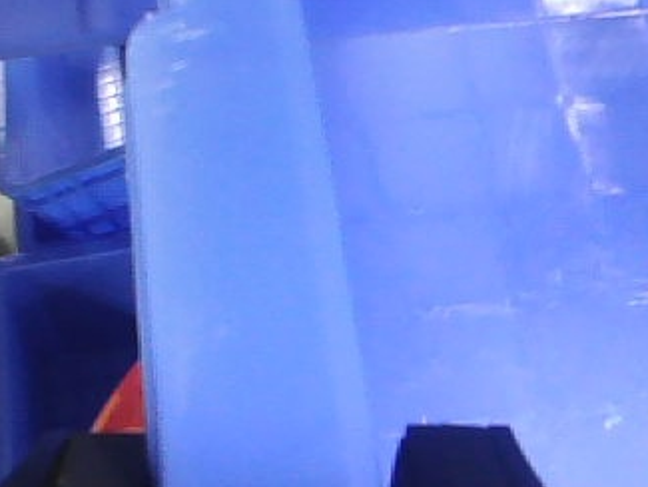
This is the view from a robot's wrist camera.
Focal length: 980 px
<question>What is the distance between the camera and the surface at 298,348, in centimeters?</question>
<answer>11.1 cm</answer>
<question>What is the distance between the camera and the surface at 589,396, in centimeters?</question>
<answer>28.7 cm</answer>
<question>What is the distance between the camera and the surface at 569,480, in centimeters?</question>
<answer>27.7 cm</answer>
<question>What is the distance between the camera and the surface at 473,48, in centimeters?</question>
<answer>32.4 cm</answer>
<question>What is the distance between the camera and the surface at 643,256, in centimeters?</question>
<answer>30.4 cm</answer>
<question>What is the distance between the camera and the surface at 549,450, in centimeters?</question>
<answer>27.9 cm</answer>
